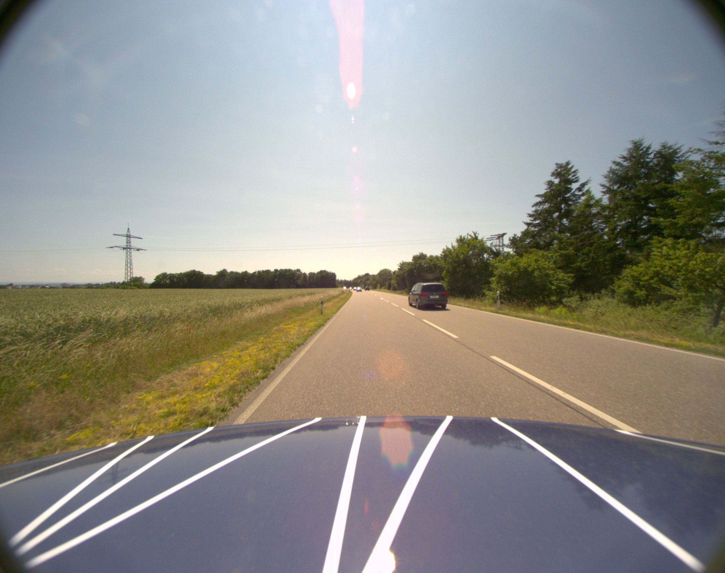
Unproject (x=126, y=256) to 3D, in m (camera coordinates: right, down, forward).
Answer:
(-51.48, -7.16, 55.29)

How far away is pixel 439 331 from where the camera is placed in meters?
9.12

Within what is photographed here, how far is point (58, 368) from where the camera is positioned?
4.98 m

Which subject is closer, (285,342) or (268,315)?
(285,342)

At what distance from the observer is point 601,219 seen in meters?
25.9

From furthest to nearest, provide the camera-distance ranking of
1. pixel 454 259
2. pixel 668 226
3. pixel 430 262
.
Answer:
pixel 430 262, pixel 454 259, pixel 668 226

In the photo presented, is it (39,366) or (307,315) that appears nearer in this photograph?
(39,366)

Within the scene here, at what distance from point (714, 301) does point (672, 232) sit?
441 inches

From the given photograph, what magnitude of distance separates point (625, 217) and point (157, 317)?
28.7 meters

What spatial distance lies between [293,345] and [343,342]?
1.52m

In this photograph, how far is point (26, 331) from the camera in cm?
546

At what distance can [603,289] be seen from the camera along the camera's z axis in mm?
22959

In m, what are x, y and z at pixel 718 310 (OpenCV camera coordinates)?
(12.29, 0.73, 8.83)

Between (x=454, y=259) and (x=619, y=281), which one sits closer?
(x=619, y=281)

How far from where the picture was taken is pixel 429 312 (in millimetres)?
13907

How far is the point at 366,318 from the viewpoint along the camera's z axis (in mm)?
13302

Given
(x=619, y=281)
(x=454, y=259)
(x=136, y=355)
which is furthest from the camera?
(x=454, y=259)

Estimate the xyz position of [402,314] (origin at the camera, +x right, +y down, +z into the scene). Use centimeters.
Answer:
(218, 143, 1453)

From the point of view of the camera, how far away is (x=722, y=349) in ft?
22.9

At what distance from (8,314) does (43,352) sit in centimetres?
1172

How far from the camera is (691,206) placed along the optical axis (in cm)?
1404

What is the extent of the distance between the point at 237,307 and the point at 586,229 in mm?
29058

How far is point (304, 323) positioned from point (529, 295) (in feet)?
50.0
